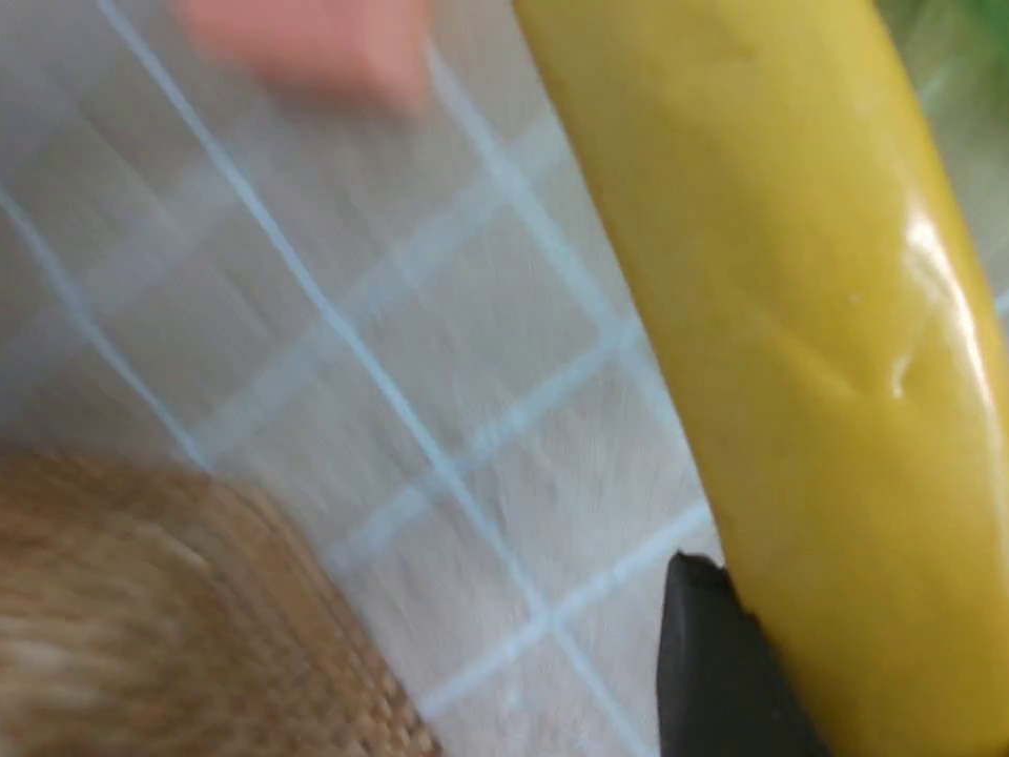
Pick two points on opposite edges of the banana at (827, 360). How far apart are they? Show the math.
True span ≈ 3.2 cm
Edge pixels: (681, 417), (993, 297)
Span in the image = √((993 - 681)² + (417 - 297)²) = 334 px
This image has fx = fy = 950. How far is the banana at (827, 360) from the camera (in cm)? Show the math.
Distance from the camera = focal length × true span / span in the image = 950 × 3.2 / 334 = 9.1 cm
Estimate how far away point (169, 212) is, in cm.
22.1
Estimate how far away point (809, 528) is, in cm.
9.0
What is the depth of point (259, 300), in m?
0.221
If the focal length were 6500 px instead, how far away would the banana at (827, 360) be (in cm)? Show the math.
Distance from the camera = focal length × true span / span in the image = 6500 × 3.2 / 334 = 62.3 cm
